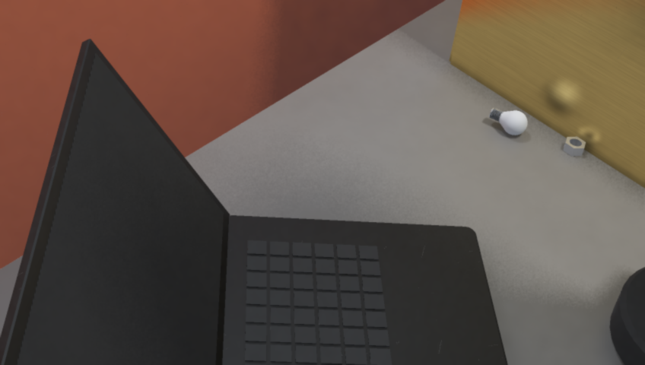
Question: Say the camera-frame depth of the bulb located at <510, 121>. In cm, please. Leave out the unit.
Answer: 98.2

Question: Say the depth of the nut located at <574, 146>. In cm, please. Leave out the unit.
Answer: 97.6

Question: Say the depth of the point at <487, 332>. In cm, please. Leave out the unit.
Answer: 76.5

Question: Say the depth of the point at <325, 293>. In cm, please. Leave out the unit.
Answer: 77.9

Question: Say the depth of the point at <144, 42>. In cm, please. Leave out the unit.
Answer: 112.0

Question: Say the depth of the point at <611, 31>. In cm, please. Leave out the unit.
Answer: 91.5

